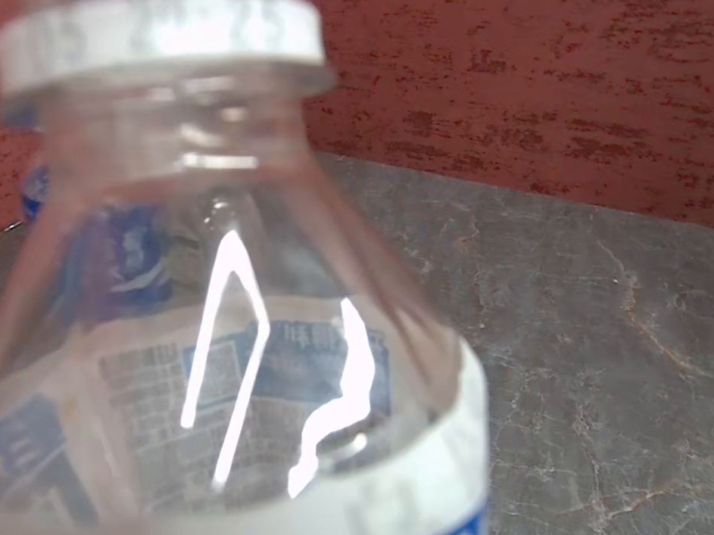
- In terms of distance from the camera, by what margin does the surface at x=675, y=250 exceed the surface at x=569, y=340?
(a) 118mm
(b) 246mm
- (a) 118mm
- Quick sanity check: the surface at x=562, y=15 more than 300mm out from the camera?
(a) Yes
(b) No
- (a) Yes
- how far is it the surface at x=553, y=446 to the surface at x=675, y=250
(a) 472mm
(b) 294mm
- (b) 294mm
